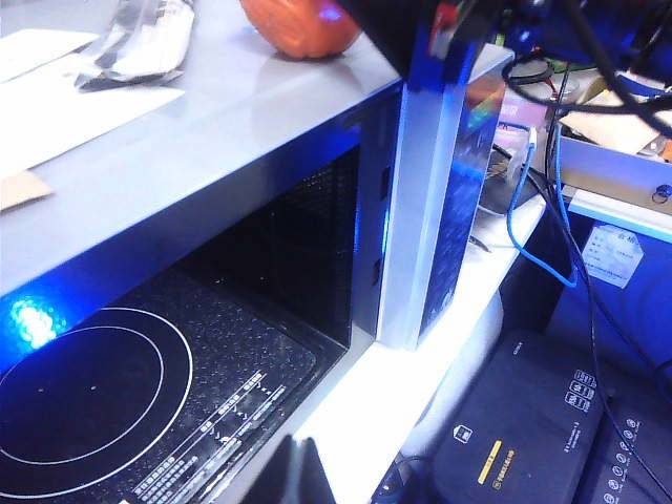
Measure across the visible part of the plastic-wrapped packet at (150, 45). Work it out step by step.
Physical span ≈ 5.5 cm
Endpoints: (91, 45), (188, 45)
Span in the image = 188 − 91 = 97 px
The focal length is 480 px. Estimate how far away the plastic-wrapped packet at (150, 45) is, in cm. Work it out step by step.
Distance from the camera = focal length × physical span / span in the image = 480 × 5.5 / 97 = 27.2 cm
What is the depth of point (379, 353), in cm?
41.9
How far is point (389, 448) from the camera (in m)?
0.362
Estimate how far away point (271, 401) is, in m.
0.345
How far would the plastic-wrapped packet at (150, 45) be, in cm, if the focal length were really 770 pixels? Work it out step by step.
Distance from the camera = focal length × physical span / span in the image = 770 × 5.5 / 97 = 43.7 cm
